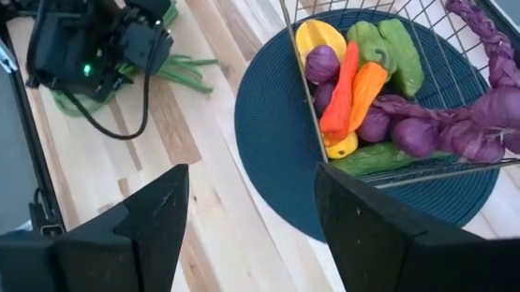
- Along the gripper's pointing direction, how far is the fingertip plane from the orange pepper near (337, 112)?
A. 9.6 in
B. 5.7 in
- A
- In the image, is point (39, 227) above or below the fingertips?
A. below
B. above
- A
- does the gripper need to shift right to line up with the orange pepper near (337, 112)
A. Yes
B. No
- A
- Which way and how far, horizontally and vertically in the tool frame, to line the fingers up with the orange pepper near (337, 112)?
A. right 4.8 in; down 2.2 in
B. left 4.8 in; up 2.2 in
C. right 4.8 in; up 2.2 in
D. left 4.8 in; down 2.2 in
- A
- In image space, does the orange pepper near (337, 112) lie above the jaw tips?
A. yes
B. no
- A
